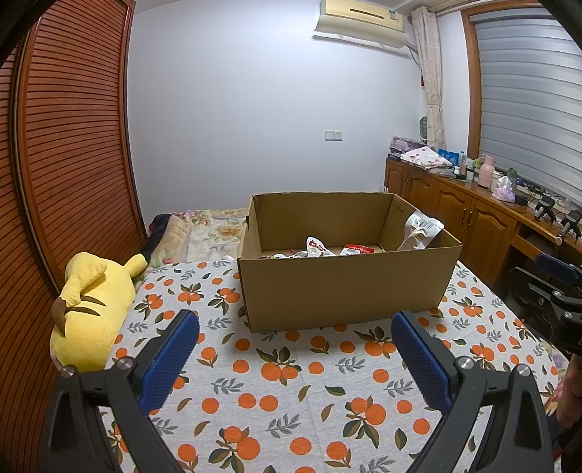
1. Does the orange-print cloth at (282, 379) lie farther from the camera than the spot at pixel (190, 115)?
nope
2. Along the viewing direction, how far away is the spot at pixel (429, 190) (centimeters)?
161.9 centimeters.
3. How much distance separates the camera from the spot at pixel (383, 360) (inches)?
I'd say 10.0 inches.
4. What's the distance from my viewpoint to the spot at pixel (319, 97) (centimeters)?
Close to 183.4 centimeters.
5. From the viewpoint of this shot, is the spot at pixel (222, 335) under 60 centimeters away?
yep
